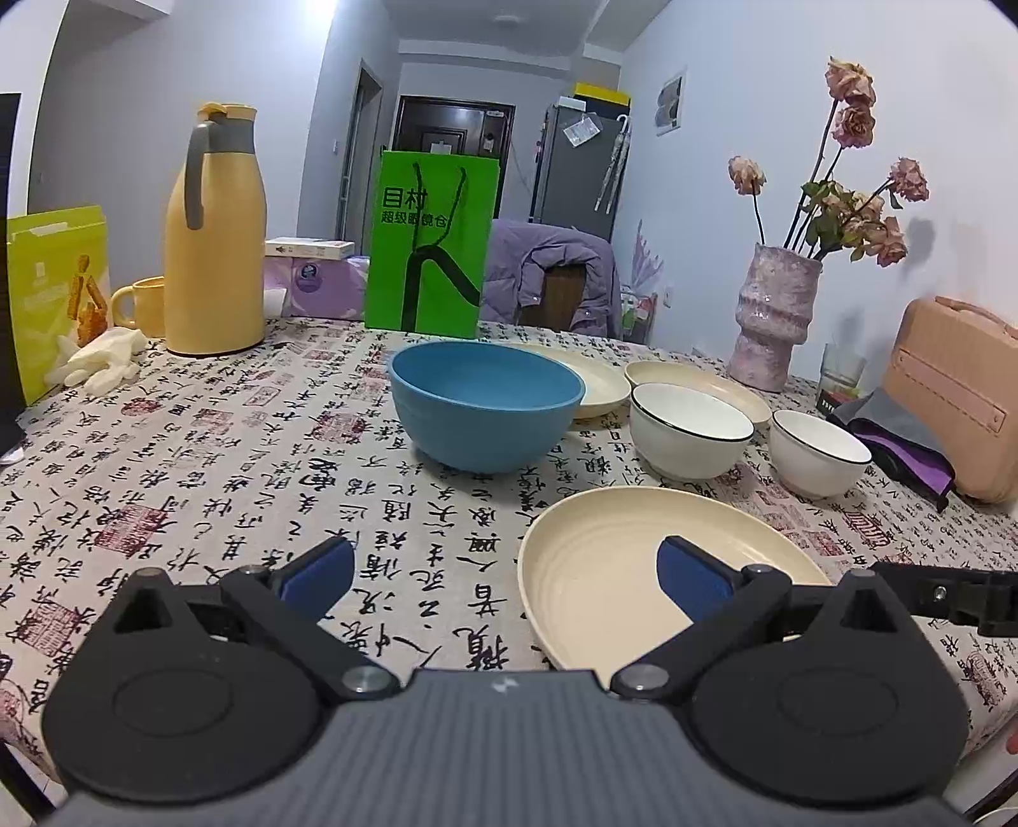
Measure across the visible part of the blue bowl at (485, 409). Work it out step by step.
True size ~ 12.5 cm
Edges: (392, 394), (570, 421)
Size in the image = sqrt((570 - 392)**2 + (421 - 394)**2) = 180 px
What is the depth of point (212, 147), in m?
0.415
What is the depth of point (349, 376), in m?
0.511
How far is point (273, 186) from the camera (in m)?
2.419
